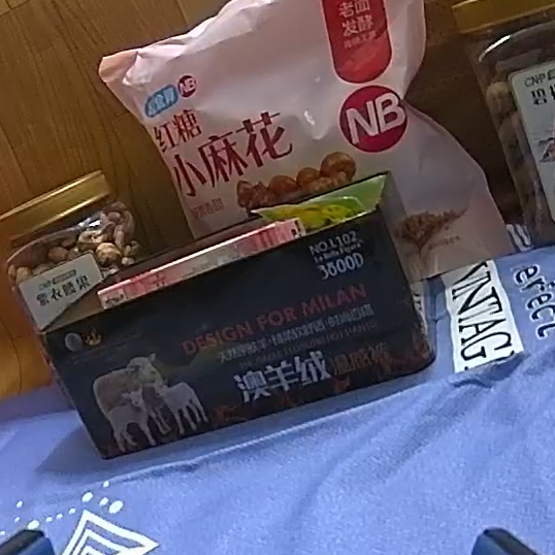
### Ignore everything else; how wide is the dark tin box @ <248, 357>? Answer in m.
About 0.104 m.

### Compare the nut jar @ <63, 245> with the dark tin box @ <248, 357>: which one is closer to the camera?
The dark tin box.

### I'd like the distance from the camera to the pink snack bag @ <280, 109>. Answer in m.
About 0.482 m.

